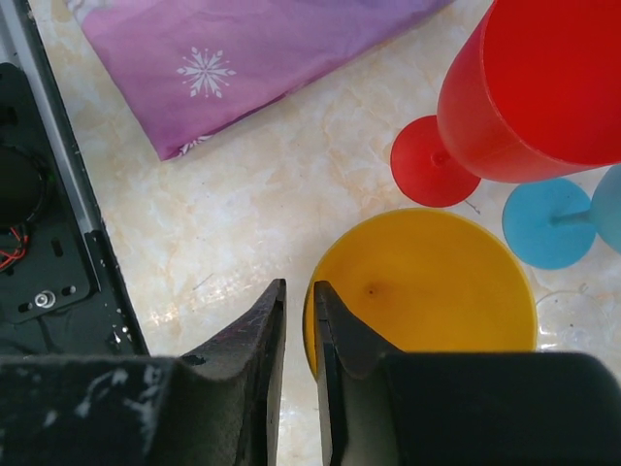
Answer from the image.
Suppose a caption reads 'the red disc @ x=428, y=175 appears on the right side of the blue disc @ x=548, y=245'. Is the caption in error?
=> yes
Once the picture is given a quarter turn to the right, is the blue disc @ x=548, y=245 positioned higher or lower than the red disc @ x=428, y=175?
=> lower
